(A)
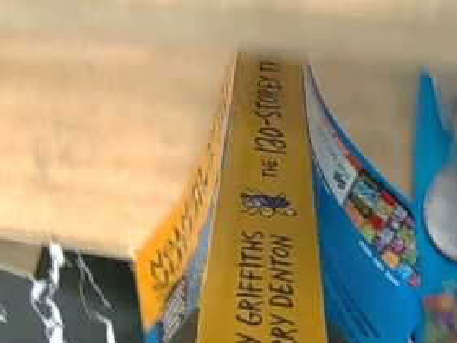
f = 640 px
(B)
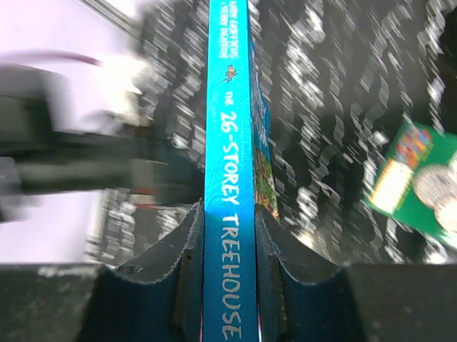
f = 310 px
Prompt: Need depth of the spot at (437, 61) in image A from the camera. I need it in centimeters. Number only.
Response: 8.2

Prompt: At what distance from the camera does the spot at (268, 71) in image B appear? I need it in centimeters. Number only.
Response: 61.3

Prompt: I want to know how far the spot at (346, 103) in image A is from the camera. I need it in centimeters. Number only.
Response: 30.1

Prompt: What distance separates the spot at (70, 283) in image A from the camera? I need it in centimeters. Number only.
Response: 54.1

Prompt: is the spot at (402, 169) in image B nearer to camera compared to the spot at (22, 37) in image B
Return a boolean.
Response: true

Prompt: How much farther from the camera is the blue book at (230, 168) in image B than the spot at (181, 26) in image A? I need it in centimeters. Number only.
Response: 5.1

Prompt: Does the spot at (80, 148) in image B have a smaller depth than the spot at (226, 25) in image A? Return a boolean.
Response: false

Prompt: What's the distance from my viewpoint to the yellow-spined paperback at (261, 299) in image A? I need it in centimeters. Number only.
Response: 10.7

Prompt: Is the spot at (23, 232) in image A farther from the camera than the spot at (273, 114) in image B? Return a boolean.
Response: false

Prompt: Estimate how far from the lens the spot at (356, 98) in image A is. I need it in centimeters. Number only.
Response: 30.1

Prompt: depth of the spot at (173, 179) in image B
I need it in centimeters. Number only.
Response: 30.1

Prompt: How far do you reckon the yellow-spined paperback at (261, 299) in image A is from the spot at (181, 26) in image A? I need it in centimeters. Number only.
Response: 4.6

